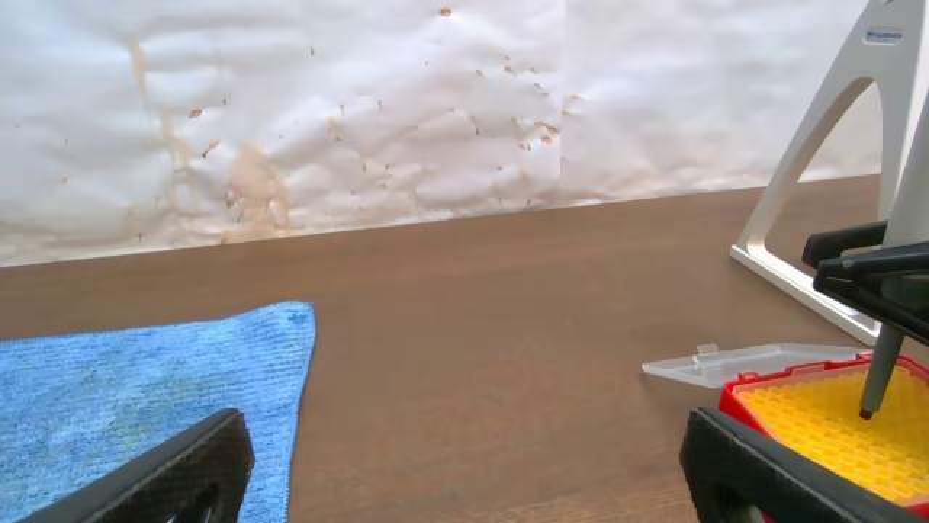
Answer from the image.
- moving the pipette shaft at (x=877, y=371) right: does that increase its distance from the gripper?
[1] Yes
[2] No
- [1]
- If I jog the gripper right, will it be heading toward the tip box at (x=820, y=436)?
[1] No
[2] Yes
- [2]
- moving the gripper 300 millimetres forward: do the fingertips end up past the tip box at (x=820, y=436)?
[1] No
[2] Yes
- [2]
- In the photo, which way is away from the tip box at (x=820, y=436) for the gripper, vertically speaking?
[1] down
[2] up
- [2]
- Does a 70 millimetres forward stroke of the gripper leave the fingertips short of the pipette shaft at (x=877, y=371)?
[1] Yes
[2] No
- [1]
